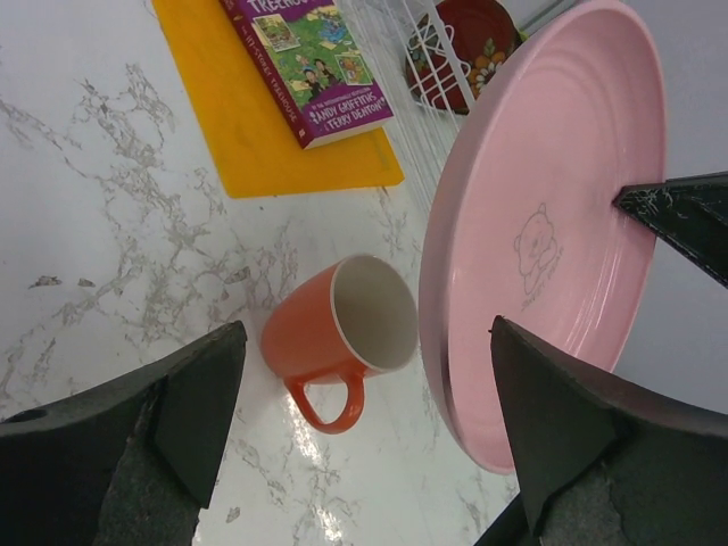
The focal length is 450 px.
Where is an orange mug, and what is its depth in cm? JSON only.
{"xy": [367, 336], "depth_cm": 34.0}
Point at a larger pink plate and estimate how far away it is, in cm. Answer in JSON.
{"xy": [529, 243], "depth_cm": 20.7}
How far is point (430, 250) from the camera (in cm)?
14.2
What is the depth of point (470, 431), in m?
0.175
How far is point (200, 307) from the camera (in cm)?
32.0
